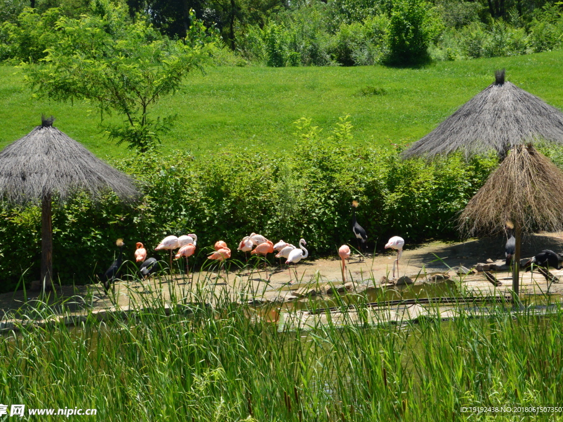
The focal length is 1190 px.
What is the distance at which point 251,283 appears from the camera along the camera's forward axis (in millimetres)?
7981

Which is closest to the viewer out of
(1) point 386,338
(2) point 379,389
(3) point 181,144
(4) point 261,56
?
(2) point 379,389

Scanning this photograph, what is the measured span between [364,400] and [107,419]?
4.77 ft

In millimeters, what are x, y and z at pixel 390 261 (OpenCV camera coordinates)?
(1761, 813, 19247)

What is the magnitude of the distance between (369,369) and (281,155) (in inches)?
572

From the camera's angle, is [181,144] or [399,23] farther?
[399,23]

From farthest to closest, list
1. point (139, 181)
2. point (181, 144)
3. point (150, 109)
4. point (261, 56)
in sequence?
point (261, 56)
point (150, 109)
point (181, 144)
point (139, 181)

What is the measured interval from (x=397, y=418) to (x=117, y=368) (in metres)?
1.76

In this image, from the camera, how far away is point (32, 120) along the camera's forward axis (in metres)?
39.0

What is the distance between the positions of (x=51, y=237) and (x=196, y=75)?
121ft

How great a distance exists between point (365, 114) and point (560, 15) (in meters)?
31.4

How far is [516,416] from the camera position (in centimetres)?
607

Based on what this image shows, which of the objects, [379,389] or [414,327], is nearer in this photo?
[379,389]

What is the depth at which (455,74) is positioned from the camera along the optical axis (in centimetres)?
5005

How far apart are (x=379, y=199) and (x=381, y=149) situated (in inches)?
69.3

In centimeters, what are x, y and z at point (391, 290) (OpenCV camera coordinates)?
(134, 98, 1451)

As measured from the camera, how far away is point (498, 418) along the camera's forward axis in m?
6.08

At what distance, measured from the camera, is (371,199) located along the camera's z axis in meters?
20.7

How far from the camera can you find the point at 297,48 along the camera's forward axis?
61561 mm

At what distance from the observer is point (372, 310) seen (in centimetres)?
803

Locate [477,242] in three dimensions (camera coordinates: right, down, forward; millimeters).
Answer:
(3446, 557, 20948)

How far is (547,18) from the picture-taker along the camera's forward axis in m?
66.4

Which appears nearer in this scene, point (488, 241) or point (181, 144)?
point (488, 241)
